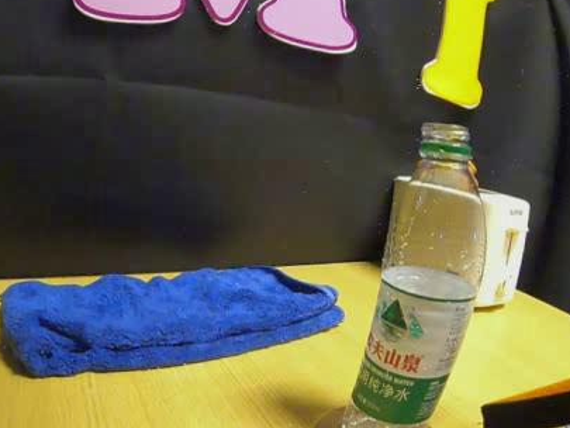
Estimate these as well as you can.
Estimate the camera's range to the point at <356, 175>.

60.7 cm

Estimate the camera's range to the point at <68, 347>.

30.7 cm

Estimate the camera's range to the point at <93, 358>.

30.5 cm

